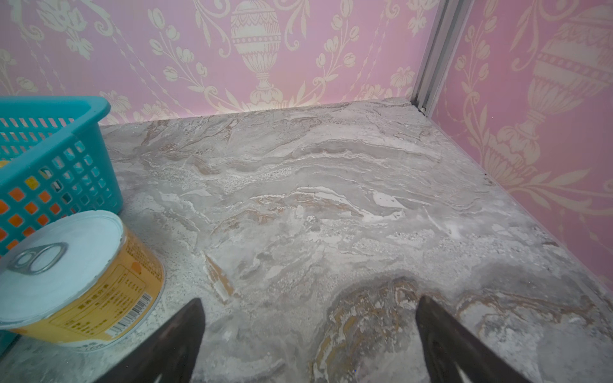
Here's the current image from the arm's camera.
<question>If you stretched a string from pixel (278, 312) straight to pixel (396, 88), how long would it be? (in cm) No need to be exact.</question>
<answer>roughly 44 cm</answer>
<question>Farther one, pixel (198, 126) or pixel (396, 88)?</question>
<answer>pixel (396, 88)</answer>
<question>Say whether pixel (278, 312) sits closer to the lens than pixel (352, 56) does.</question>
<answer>yes</answer>
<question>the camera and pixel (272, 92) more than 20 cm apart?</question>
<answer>yes</answer>
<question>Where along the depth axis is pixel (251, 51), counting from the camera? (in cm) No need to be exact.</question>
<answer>roughly 37 cm</answer>
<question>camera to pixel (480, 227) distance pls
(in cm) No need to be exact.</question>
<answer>roughly 22 cm</answer>
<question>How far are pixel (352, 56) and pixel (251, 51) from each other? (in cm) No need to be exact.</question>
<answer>roughly 18 cm</answer>
